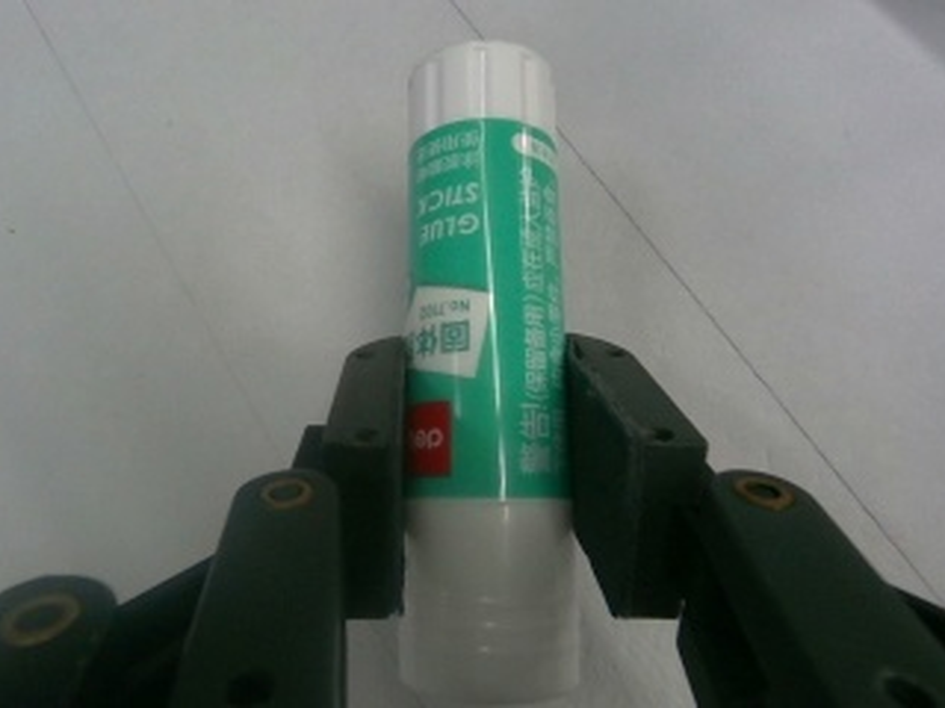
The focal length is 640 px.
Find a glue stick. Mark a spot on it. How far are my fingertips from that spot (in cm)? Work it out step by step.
Where the fingertips would meet: pixel (477, 390), depth ≈ 11.2 cm
Glue stick: pixel (491, 620), depth ≈ 7.3 cm
Ahead = object depth - fingertip depth = 7.3 - 11.2 = -3.9 cm
Right of the fingertips ≈ -0.1 cm
Down from the fingertips ≈ 2.4 cm
Distance = √(ahead² + right² + down²) = √((-3.9)² + (-0.1)² + 2.4²) = 4.6 cm
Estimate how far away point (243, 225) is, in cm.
14.7
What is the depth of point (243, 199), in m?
0.149
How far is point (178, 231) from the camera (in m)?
0.148
